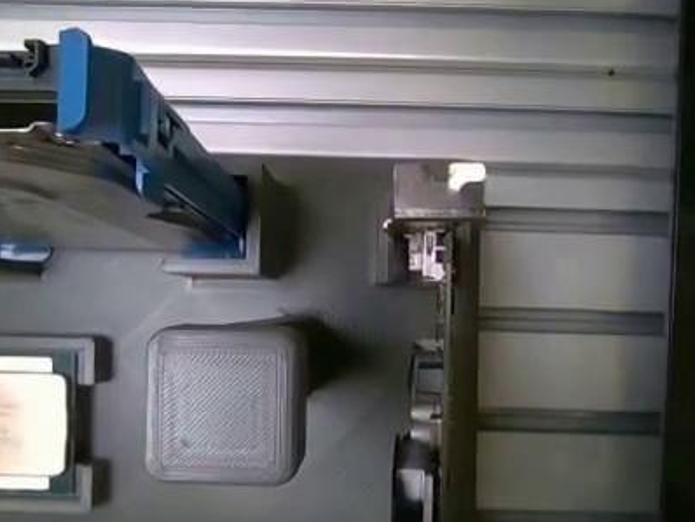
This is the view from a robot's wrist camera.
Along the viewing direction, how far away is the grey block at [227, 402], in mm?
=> Maybe 124 millimetres.
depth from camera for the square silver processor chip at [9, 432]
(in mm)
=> Maybe 250 millimetres.
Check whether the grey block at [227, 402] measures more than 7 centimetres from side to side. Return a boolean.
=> False
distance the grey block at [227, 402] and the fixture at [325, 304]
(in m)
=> I'd say 0.143 metres.
